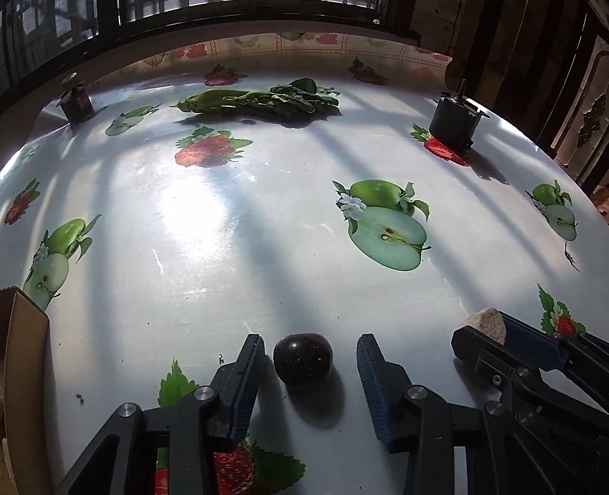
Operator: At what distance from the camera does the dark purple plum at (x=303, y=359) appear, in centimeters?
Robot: About 10.3 centimeters
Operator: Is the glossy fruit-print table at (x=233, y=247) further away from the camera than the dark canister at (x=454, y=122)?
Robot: No
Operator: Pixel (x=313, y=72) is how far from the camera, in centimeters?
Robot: About 42.3 centimeters
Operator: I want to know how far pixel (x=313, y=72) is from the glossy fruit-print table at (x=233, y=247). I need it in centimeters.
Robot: About 41.9 centimeters
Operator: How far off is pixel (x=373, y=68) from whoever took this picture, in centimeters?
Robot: About 44.3 centimeters
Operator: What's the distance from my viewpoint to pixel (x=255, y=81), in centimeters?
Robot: About 38.1 centimeters
